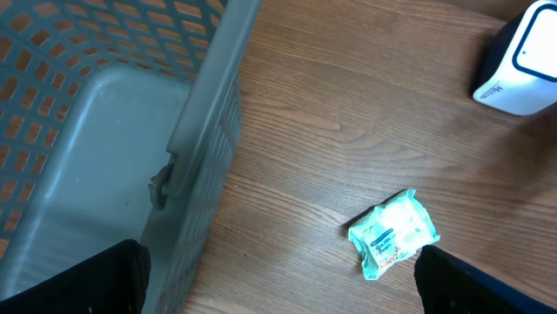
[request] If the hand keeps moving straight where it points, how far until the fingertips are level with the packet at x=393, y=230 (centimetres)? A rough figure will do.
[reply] Roughly 22 centimetres.
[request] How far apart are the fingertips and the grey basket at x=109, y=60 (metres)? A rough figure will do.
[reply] Around 0.41 metres, I'd say.
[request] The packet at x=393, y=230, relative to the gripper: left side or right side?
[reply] Right, that's it.
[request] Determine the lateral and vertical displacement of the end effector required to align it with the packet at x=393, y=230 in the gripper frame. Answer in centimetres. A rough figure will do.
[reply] It's 15 centimetres to the right and 17 centimetres down.
